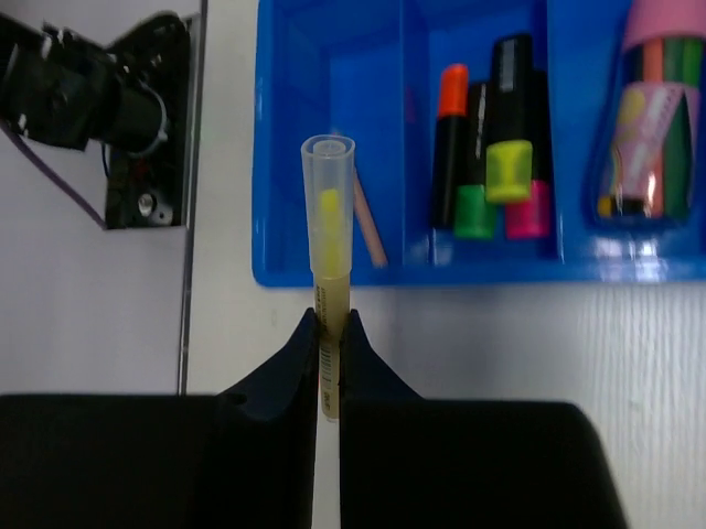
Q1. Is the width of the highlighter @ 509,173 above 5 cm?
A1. Nope.

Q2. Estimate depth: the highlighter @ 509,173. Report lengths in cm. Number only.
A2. 25.4

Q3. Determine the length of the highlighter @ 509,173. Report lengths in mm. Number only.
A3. 105

